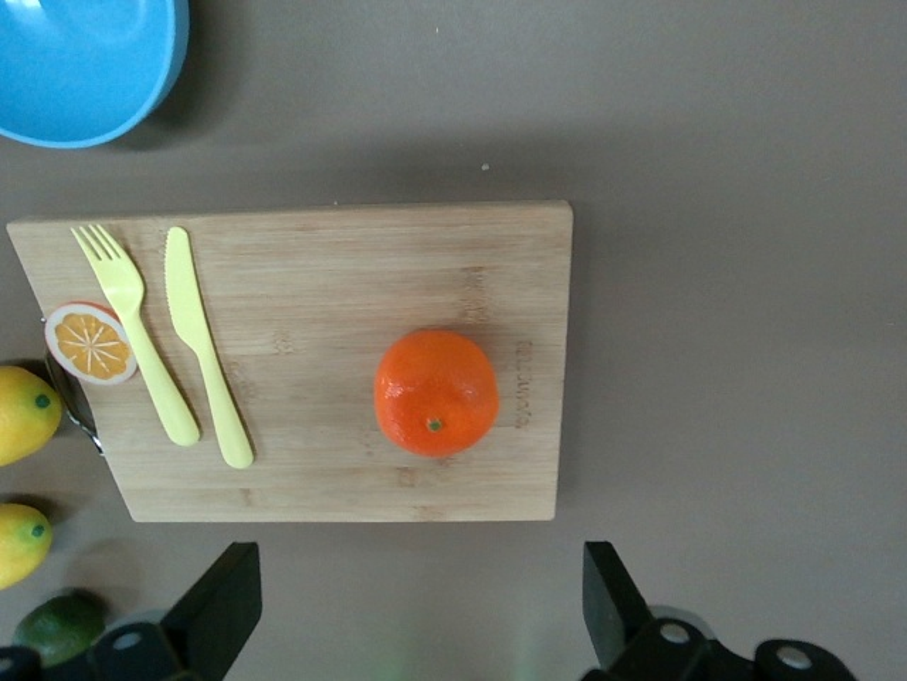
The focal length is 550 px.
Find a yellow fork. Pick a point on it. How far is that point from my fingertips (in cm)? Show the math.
Where the fingertips would meet: at (423, 554), depth: about 16.4 cm
Yellow fork: at (136, 336), depth: about 34.0 cm
Ahead = object depth - fingertip depth = 34.0 - 16.4 = 17.6 cm
Right of the fingertips: about -19.0 cm
Down from the fingertips: about -6.8 cm
Distance = sqrt(ahead^2 + right^2 + down^2) = sqrt(17.6^2 + (-19.0)^2 + (-6.8)^2) = 26.8 cm
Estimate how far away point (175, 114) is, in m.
0.300
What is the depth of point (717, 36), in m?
0.278
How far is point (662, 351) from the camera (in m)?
0.362
